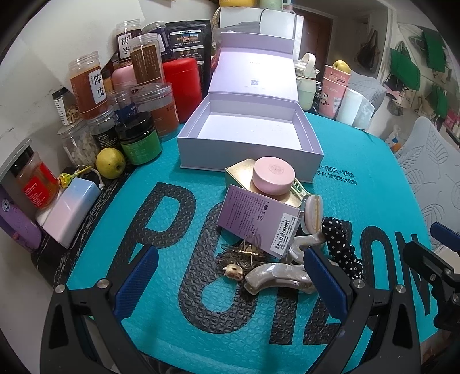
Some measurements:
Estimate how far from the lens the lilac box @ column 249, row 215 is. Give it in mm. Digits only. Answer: 182
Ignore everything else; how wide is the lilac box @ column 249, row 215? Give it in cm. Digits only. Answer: 4.9
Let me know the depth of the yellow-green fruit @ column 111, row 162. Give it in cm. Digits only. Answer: 24.4
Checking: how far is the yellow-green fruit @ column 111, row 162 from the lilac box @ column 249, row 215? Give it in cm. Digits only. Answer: 23.8
